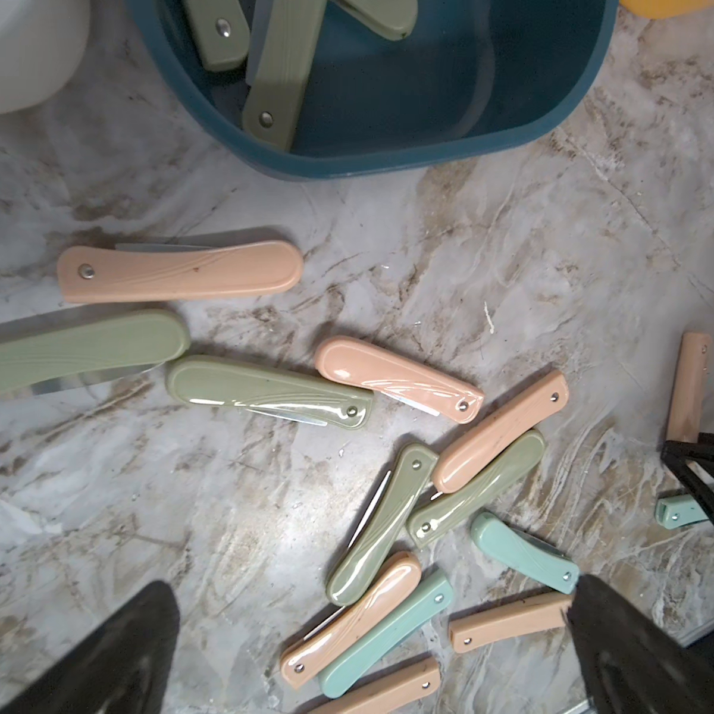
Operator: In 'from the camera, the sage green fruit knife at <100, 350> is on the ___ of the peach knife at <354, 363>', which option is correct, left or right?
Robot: left
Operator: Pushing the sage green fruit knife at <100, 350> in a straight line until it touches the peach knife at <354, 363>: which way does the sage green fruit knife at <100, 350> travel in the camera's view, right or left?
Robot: right
